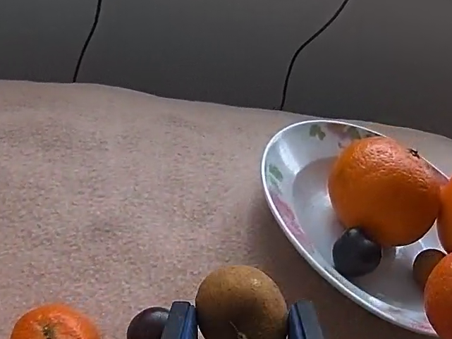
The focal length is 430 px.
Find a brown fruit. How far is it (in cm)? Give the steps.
Location: (242, 314)
Edge pixels: (197, 315), (287, 315)
Apparent span = 287 − 197 = 90 px
Physical span ≈ 2.5 cm
Depth = focal length × physical span / apparent span = 430 × 2.5 / 90 = 11.9 cm
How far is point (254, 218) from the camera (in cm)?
25.8
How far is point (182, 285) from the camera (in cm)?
20.7
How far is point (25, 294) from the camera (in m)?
0.175
